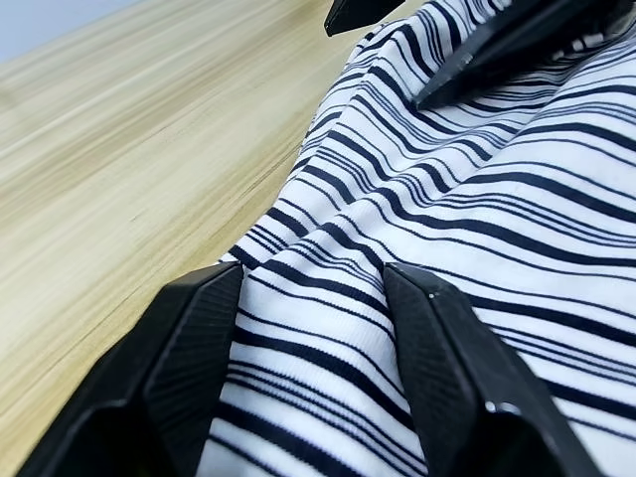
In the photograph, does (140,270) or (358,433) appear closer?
(358,433)

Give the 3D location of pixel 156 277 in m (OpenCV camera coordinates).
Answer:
(-0.069, 0.009, 0.127)

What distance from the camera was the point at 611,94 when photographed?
10.3cm

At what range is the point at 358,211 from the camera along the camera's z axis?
115 millimetres

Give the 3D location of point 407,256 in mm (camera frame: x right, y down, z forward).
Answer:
(29, 0, 99)

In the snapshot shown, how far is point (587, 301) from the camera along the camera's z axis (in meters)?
0.081

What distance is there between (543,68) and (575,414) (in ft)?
0.507

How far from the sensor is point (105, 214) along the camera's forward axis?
6.42 inches

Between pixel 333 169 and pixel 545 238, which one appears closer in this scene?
pixel 545 238

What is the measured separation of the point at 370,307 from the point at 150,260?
10.2 cm

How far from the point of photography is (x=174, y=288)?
70 millimetres

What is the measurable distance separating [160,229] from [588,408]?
16.8 cm

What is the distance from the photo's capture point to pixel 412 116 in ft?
0.481

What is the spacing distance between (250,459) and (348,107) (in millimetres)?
140

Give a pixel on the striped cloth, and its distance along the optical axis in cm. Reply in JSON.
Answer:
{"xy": [477, 229], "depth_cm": 9.7}

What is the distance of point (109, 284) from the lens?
129mm

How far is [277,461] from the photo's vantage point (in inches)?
2.69

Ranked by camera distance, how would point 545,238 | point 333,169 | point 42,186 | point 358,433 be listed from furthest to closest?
1. point 42,186
2. point 333,169
3. point 545,238
4. point 358,433
